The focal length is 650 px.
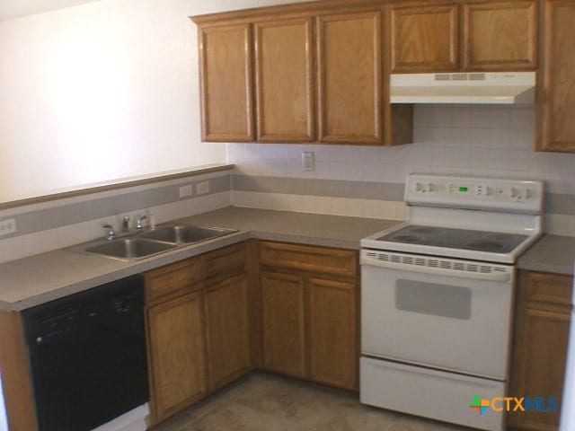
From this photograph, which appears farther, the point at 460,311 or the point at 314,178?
the point at 314,178

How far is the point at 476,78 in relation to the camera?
3158 mm

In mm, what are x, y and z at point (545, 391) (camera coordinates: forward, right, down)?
(3021, 1195, 817)

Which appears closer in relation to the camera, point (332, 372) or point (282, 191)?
point (332, 372)

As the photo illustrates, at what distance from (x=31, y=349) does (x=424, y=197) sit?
217cm

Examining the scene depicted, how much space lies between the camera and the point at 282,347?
3729 mm

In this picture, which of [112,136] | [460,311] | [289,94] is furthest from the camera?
[112,136]

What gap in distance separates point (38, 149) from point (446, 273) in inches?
160

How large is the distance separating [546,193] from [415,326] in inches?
38.9

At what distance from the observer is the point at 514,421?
3107 millimetres

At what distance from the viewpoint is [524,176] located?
344 cm

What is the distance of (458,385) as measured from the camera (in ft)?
10.3

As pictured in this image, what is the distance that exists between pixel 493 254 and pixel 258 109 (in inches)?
64.8

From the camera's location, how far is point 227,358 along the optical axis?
3.63 m

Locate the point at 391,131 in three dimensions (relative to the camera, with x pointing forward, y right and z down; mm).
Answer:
(3465, 551, -446)

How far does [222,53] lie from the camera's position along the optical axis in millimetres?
3939

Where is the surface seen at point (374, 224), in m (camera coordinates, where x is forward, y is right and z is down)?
(3.78, 0.50, 0.05)

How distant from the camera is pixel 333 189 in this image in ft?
13.3

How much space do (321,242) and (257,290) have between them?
0.54m

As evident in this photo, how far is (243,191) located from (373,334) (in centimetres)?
153

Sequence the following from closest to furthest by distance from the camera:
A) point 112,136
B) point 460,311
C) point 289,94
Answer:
point 460,311 → point 289,94 → point 112,136

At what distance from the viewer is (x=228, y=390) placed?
371 cm

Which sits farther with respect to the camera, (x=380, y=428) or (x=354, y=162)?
(x=354, y=162)
